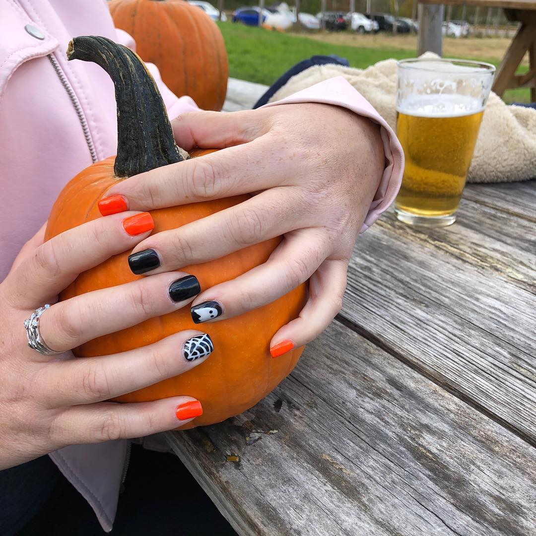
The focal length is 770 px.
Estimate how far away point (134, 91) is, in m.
0.411
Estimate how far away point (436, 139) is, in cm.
61.6
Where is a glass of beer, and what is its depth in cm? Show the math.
Position in the image: (437, 134)
Opposite edges: (423, 224), (449, 60)
Size in the image = √((449 - 423)² + (224 - 60)²) = 166 px
Real size ≈ 13.5 cm
Distance from the camera = focal length · real size / size in the image = 770 · 13.5 / 166 = 62.6 cm
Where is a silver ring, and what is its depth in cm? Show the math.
Position in the image: (35, 333)
Opposite edges: (33, 312), (43, 355)
Size in the image = √((43 - 33)² + (355 - 312)²) = 44 px
Real size ≈ 2.2 cm
Distance from the camera = focal length · real size / size in the image = 770 · 2.2 / 44 = 38.5 cm
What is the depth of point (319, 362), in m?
0.475
